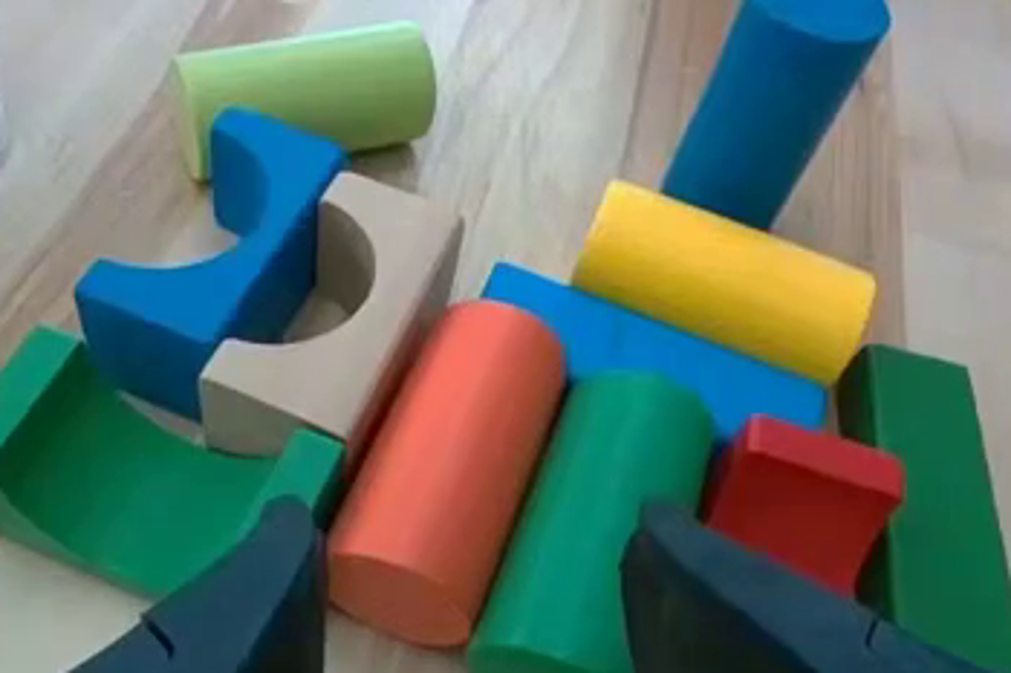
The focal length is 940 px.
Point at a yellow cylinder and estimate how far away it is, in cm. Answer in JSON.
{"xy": [674, 261], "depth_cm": 20.2}
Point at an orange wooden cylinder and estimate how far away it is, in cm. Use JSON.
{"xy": [443, 480], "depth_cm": 15.5}
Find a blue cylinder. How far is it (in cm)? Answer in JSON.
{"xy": [810, 30], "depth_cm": 18.8}
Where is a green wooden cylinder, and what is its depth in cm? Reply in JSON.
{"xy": [636, 431], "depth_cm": 16.5}
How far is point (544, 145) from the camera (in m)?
0.242
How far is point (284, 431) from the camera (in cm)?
16.7
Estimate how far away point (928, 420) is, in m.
0.194
